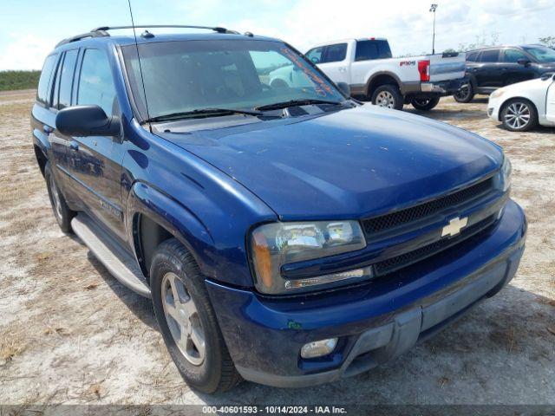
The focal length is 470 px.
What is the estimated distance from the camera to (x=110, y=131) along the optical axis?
2791 millimetres

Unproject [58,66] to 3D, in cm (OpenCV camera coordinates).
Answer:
(-204, -132, 436)

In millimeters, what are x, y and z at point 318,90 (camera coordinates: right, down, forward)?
(313, -894, 3566)

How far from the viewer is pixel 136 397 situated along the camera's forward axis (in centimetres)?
257

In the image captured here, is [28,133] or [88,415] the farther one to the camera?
[28,133]

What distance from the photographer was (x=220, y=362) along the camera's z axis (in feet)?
7.18

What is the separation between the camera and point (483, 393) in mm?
2404

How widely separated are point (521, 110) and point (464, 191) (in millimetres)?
7545

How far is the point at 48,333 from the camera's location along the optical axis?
128 inches

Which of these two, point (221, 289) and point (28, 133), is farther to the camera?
point (28, 133)

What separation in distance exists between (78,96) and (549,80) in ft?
26.1

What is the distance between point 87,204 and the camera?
12.2 feet

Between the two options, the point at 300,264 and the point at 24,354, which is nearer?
the point at 300,264

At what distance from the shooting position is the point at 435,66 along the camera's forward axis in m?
10.7

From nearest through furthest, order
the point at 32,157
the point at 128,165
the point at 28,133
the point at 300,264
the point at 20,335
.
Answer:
1. the point at 300,264
2. the point at 128,165
3. the point at 20,335
4. the point at 32,157
5. the point at 28,133

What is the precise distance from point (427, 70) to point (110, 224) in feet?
30.3

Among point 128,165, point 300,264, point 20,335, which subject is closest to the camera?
point 300,264

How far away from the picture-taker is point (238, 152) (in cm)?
232

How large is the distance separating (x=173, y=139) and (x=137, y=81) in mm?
672

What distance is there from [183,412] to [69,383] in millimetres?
772

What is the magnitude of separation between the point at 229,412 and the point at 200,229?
103 cm

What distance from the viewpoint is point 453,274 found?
2154mm

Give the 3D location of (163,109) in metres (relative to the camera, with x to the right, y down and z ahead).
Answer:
(-0.69, -0.59, 2.83)
